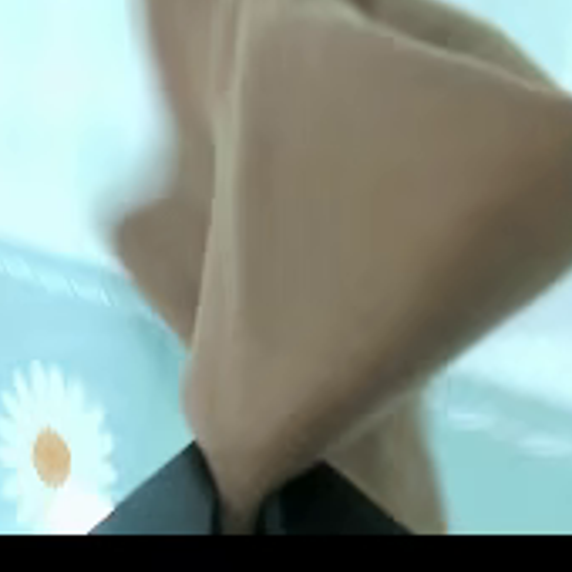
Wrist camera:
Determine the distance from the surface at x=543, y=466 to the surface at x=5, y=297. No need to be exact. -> 37 cm
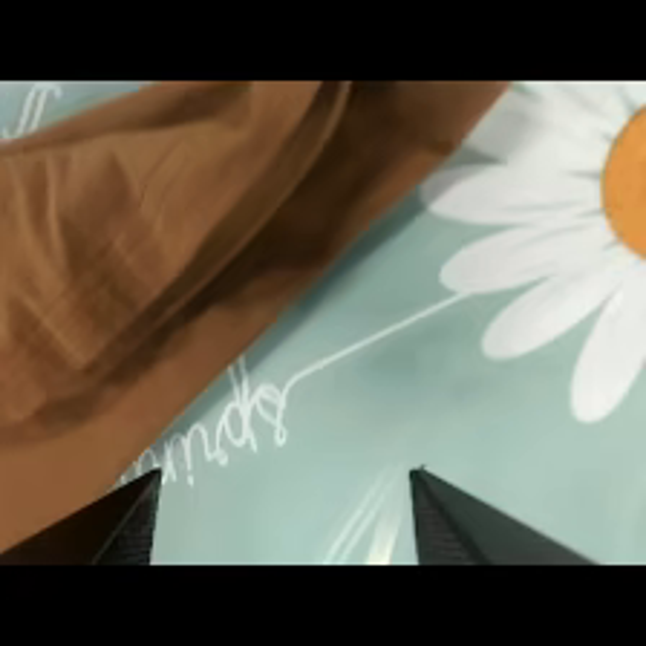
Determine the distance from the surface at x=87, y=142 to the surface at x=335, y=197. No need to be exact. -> 9 cm
